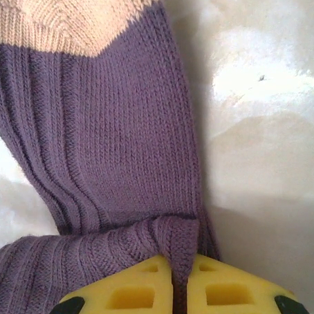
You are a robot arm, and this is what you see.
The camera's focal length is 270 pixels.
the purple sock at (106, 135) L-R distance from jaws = Left 2.4 cm.
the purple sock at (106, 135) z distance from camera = 9.0 cm.
